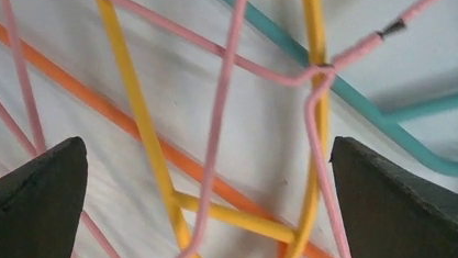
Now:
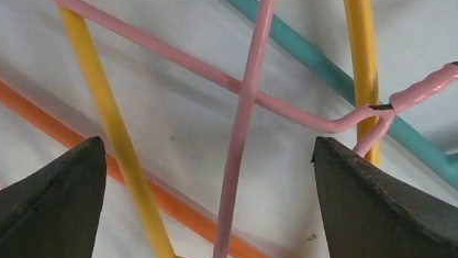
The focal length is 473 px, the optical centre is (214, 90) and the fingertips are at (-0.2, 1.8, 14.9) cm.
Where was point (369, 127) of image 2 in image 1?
[317, 83]
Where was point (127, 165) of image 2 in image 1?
[144, 125]
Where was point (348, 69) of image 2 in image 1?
[305, 43]
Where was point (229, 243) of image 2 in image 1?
[212, 186]
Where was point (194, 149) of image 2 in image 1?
[193, 111]
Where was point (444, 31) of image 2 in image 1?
[375, 15]
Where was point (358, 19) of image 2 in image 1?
[310, 5]
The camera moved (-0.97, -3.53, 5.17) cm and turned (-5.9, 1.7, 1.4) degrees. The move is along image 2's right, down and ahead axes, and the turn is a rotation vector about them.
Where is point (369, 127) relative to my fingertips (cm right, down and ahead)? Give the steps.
Same point in image 1: (317, 83)
Lens distortion: small
Corrected for the turn = (317, 83) rotated by (5.9, -1.7, -1.4) degrees = (302, 32)
Parallax in y = 32 − 127 = -95 px
Pixels from centre = 32 − 90 = -58 px
Depth = (focal length × move down − pixels from centre × move ahead) / parallax = (473 × (-3.53) − (-58) × 5.17) / (-95) = (-1669.69 − (-299.86)) / (-95) = -1369.83 / (-95) = 14.4 cm
Right of the camera = (x − centre x) × depth / focal length = (369 − 214) × 14.4 / 473 = 4.7 cm
Down from the camera = (y − centre y) × depth / focal length = (127 − 90) × 14.4 / 473 = 1.1 cm
From the fingertips = (right, down, depth) − fingertips = (4.7, 1.1, 14.4) − (-0.2, 1.8, 14.9) = (4.9, -0.7, -0.5) cm
If I closed now, would that point be between the fingertips? maybe
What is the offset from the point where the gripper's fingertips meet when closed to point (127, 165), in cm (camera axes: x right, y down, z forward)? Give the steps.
Same point in image 1: (144, 125)
Lens distortion: small
Corrected for the turn = (144, 125) rotated by (5.9, -1.7, -1.4) degrees = (130, 78)
Parallax in y = 78 − 165 = -87 px
Pixels from centre = 78 − 90 = -12 px
Depth = (focal length × move down − pixels from centre × move ahead) / parallax = (473 × (-3.53) − (-12) × 5.17) / (-87) = (-1669.69 − (-62.04)) / (-87) = -1607.65 / (-87) = 18.5 cm
Right of the camera = (x − centre x) × depth / focal length = (127 − 214) × 18.5 / 473 = -3.4 cm
Down from the camera = (y − centre y) × depth / focal length = (165 − 90) × 18.5 / 473 = 2.9 cm
From the fingertips = (right, down, depth) − fingertips = (-3.4, 2.9, 18.5) − (-0.2, 1.8, 14.9) = (-3.2, 1.1, 3.6) cm
If I closed now, would that point be between the fingertips? no
